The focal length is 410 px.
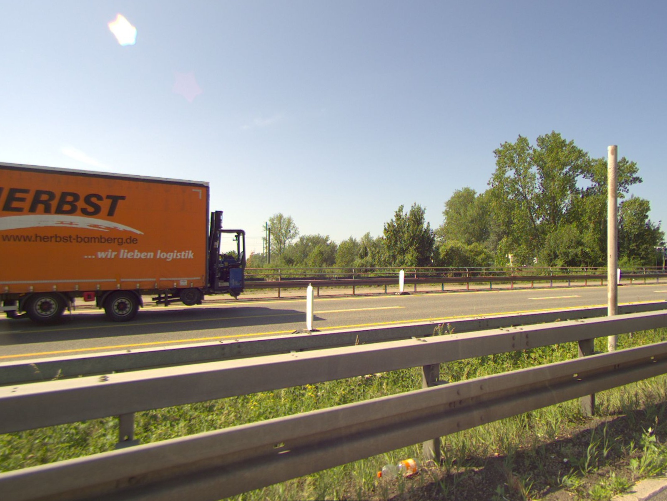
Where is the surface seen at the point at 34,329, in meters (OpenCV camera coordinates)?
(-7.48, 1.89, 10.27)

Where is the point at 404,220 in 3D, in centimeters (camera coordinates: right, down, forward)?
(561, -224, 3231)

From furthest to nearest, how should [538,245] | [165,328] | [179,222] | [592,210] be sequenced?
1. [538,245]
2. [592,210]
3. [179,222]
4. [165,328]

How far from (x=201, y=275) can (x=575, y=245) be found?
41726mm

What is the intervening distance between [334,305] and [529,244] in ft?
155

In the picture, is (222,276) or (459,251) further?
(459,251)

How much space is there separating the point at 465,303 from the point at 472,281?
1218cm

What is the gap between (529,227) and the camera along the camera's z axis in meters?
54.2

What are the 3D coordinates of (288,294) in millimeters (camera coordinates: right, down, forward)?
(-2087, 1946, 18978)

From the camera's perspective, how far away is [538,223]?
54.0m

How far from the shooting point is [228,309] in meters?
13.9

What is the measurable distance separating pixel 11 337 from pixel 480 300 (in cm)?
1587

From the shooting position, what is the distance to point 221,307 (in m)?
14.5

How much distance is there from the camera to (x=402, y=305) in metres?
15.5

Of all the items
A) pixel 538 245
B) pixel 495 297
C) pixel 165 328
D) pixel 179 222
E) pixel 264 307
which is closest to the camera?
pixel 165 328

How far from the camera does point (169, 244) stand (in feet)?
40.4

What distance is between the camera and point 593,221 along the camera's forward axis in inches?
1856

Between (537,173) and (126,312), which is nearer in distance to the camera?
(126,312)

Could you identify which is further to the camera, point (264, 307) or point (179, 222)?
point (264, 307)

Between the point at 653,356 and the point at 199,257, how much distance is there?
1141 cm

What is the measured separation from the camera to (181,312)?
13.0 m

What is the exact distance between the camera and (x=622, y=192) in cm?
4377

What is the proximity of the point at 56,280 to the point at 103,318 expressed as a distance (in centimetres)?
154
